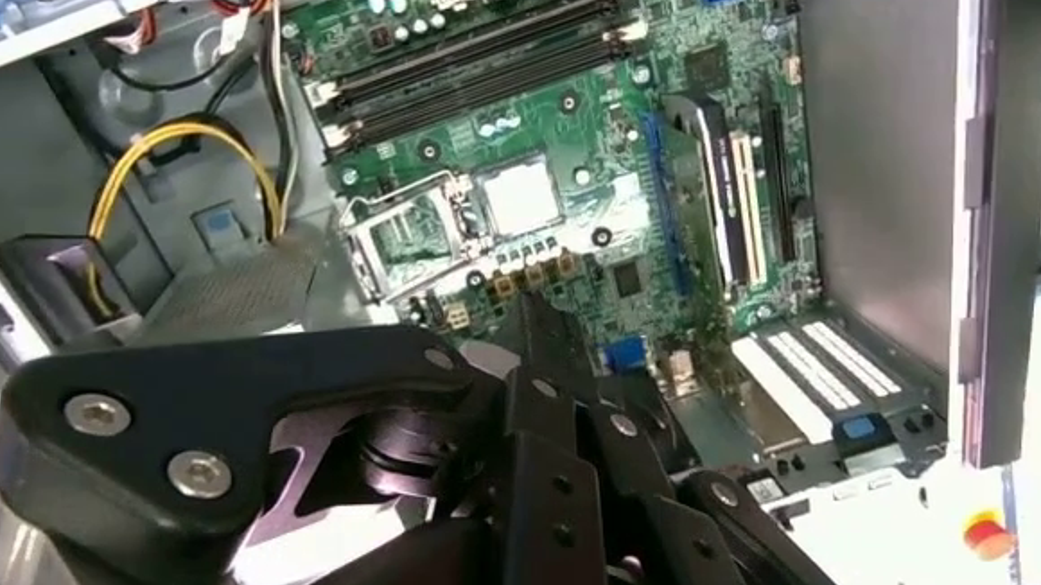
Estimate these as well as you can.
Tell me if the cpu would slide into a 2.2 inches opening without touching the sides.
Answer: Yes.
